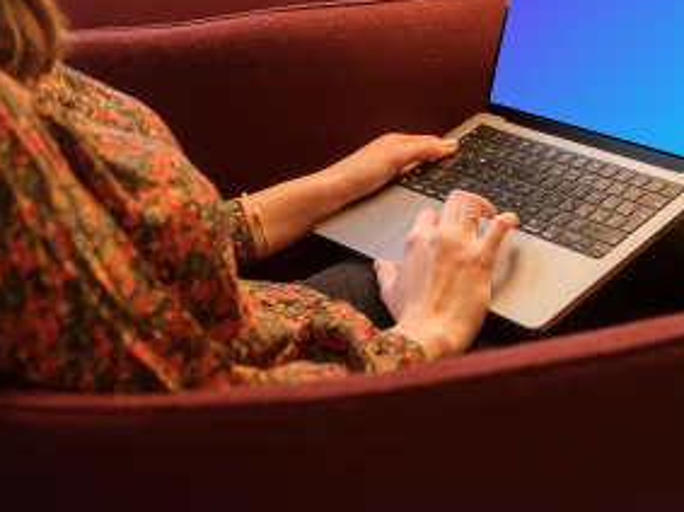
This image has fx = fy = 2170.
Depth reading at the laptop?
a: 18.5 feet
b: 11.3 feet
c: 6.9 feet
c
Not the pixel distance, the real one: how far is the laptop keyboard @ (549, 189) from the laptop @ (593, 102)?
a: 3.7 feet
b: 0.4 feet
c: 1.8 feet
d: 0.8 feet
b
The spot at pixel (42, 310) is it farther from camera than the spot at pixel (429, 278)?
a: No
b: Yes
a
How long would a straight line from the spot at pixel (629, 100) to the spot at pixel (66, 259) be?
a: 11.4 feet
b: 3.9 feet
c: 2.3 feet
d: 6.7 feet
c
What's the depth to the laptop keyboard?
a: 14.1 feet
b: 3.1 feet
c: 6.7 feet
c
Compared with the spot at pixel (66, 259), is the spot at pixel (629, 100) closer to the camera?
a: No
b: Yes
a
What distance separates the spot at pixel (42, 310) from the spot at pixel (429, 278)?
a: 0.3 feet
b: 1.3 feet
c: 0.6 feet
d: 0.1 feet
b
